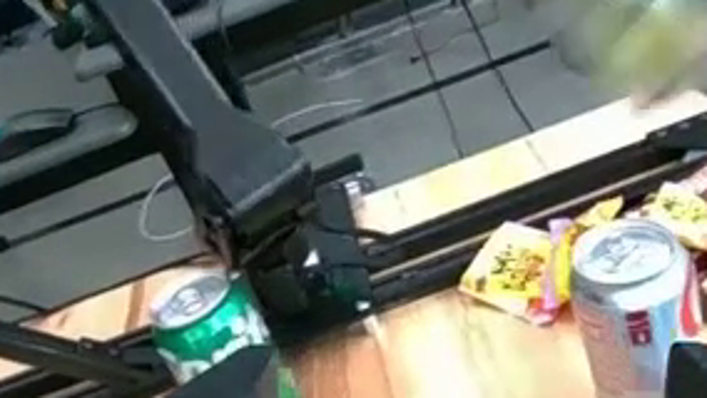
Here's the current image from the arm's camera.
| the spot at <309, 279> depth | 63.8 centimetres. |
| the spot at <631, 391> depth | 42.6 centimetres. |
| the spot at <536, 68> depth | 283.1 centimetres. |
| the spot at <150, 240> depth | 277.6 centimetres. |
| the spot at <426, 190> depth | 76.1 centimetres. |
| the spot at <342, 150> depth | 280.1 centimetres. |
